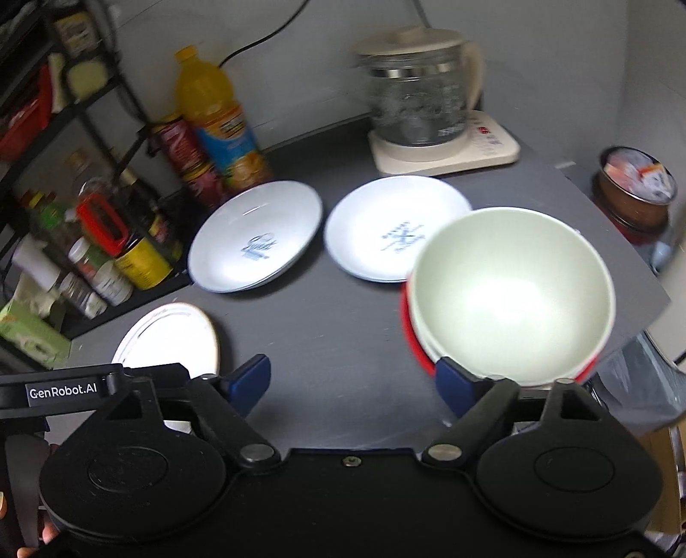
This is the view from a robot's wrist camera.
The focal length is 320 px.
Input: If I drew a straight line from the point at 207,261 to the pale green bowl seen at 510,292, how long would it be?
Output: The distance is about 37.9 centimetres.
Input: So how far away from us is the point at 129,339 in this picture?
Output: About 35.5 centimetres.
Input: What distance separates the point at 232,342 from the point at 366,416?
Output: Close to 18.1 centimetres.
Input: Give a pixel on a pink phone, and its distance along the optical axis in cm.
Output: I don't see any pink phone in this image.
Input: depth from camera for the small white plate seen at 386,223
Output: Approximately 38.9 centimetres.
